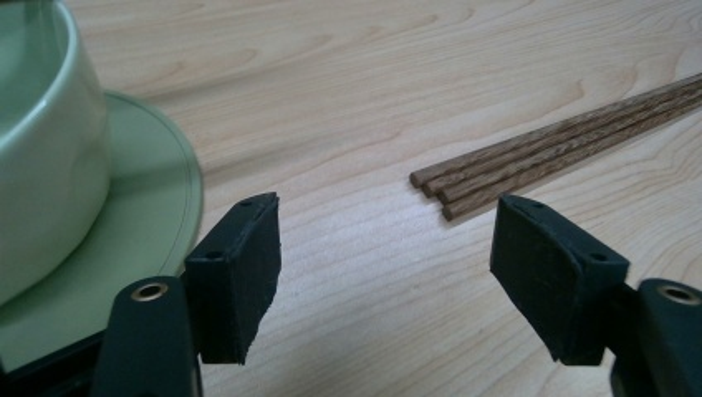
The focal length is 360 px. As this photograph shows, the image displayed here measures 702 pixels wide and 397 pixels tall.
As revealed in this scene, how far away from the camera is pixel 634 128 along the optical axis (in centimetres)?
19.9

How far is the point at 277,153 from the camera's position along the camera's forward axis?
17.4 cm

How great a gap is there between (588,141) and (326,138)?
0.139 meters

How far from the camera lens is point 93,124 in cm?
10.6

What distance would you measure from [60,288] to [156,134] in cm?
7.7

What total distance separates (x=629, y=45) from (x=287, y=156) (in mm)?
266

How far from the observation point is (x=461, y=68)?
0.226 meters

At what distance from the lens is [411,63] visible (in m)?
0.224

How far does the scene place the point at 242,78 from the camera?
0.204 metres

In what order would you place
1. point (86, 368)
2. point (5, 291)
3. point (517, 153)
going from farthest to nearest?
point (517, 153) > point (5, 291) > point (86, 368)

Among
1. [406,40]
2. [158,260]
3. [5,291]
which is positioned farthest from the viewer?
[406,40]

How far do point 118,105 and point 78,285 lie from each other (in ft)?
0.313

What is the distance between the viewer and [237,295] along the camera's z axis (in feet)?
0.232

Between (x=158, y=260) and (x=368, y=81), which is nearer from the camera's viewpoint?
(x=158, y=260)

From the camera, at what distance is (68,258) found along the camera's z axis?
130 millimetres

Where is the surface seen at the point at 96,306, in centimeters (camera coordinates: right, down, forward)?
(-8.7, 3.7, 12.2)

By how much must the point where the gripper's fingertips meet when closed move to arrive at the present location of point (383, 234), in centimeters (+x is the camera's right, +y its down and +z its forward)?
(0.4, 0.7, 4.0)

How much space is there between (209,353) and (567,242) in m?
0.076

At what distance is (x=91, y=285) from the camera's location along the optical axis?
0.413ft

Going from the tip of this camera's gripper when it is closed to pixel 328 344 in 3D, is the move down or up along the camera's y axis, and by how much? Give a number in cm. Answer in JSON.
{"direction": "down", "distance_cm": 4.4}

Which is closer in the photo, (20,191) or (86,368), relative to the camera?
(86,368)

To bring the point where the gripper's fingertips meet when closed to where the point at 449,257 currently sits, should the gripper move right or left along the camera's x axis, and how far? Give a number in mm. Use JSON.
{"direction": "right", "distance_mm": 31}

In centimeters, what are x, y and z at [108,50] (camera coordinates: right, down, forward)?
(-14.2, -8.7, 20.8)

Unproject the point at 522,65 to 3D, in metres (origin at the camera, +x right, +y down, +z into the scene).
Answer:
(0.112, -0.088, 0.233)

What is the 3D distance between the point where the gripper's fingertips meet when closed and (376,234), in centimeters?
4.0

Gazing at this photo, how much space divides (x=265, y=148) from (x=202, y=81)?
62 mm
